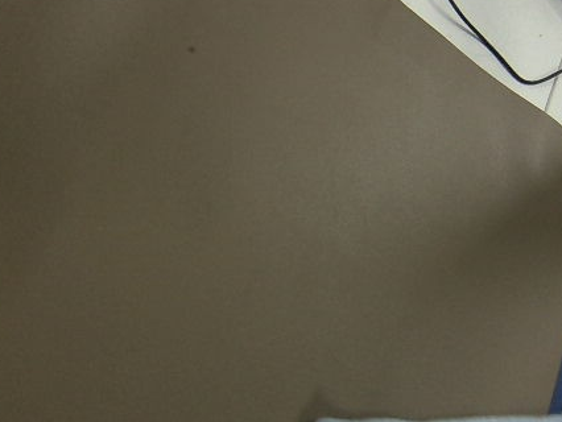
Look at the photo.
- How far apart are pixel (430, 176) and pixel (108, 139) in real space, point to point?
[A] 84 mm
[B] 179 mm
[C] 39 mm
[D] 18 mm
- B
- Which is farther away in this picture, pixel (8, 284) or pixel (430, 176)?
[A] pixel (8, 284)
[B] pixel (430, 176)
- B
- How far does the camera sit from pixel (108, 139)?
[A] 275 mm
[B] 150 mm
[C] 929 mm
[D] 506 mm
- A
